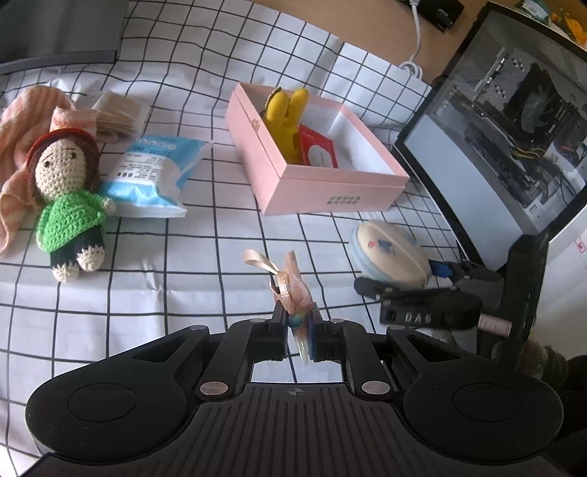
Input: What distance separates pixel (408, 281) from the camera? A rough figure will do. Don't use digits.
Output: twenty-five centimetres
Input: Compute the depth of pixel (255, 73) in camera coordinates. A rough figure will do. Don't use digits.
Output: thirty-nine centimetres
Input: Need depth of pixel (471, 215) from the camera. A rough figure will do. Don't use digits.
Output: thirty-eight centimetres
Input: Depth reading at pixel (397, 259)? A rough figure will do. Don't use digits.
Output: twenty-six centimetres
Input: Of pixel (83, 226) and pixel (247, 15), which lies nearer to the camera?
Output: pixel (83, 226)
Input: Find the depth of pixel (503, 99). A rough figure will do. Don't use digits.
Output: thirty-one centimetres
